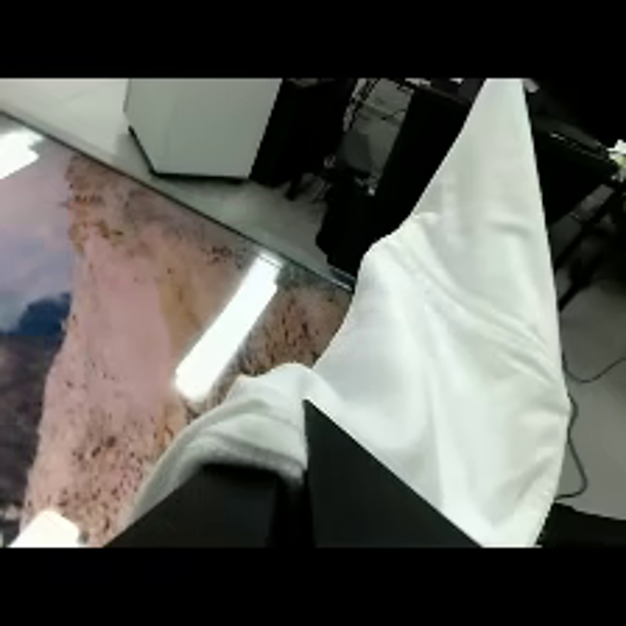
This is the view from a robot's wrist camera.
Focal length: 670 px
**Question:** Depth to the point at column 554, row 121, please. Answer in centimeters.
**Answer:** 154.1

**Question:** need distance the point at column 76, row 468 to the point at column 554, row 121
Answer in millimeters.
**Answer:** 1308

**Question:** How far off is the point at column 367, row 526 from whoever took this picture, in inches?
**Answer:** 4.4

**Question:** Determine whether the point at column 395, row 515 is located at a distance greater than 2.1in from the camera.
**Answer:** Yes.

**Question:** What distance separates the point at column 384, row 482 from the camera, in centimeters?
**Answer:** 12.4

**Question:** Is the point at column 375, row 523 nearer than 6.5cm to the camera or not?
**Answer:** No.

